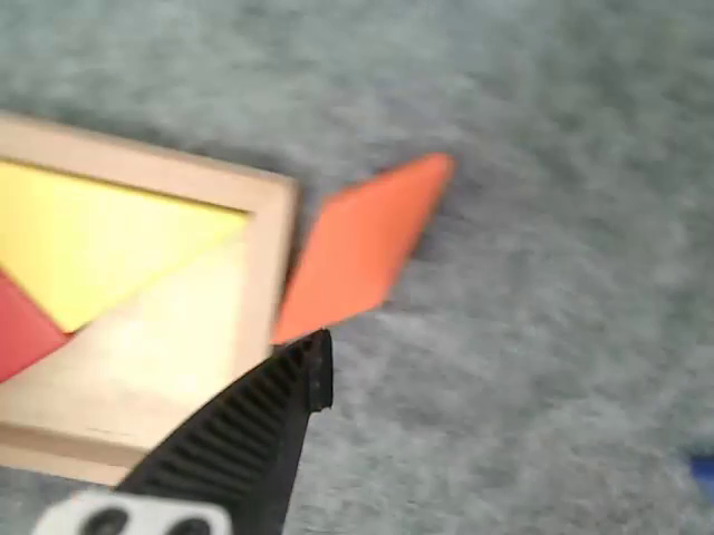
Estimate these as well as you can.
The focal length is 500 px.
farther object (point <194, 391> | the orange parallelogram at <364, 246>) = point <194, 391>
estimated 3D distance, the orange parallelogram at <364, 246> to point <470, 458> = 3.7 inches
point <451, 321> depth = 6.3 inches
